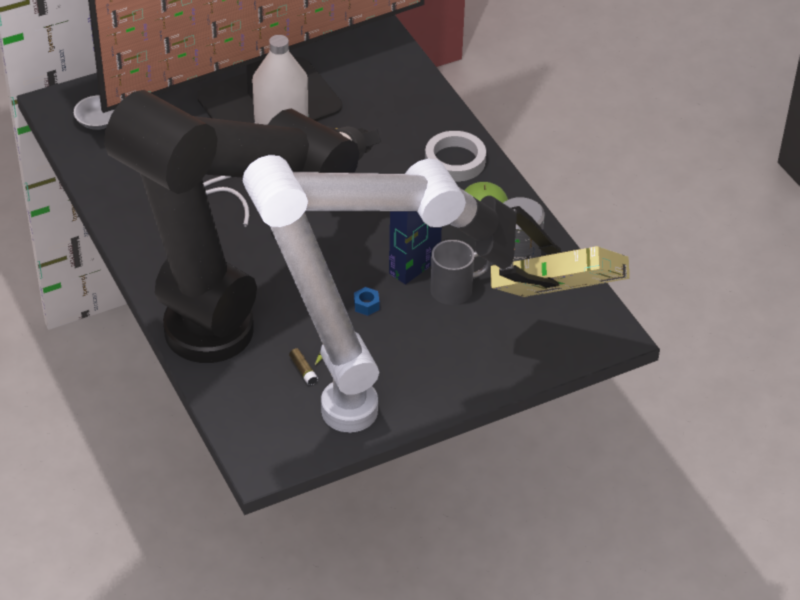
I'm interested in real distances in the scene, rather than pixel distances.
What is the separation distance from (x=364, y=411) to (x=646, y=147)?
62.35 inches

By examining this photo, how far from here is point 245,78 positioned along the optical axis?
3.520 meters

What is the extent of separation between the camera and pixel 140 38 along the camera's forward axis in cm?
323.8

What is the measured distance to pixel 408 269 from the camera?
124.57 inches

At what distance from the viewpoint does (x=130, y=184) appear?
333.7 cm

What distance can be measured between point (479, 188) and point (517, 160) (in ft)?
3.528

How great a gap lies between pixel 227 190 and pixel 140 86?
0.225 metres

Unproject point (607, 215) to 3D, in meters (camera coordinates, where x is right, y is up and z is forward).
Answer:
(0.438, 0.178, 4.178)

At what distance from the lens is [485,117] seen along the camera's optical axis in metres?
4.391

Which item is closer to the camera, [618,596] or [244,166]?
[244,166]

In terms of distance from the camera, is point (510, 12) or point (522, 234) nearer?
point (522, 234)

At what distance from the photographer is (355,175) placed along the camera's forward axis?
2.652m

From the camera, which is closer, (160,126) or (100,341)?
(160,126)

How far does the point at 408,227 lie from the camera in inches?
121.82

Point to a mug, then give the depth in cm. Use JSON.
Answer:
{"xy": [454, 272], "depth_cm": 310.2}

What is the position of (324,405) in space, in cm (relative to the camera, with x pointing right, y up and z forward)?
(-11.3, -15.8, 295.9)

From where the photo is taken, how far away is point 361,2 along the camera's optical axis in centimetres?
343.9

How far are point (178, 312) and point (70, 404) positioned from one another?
83.2 cm
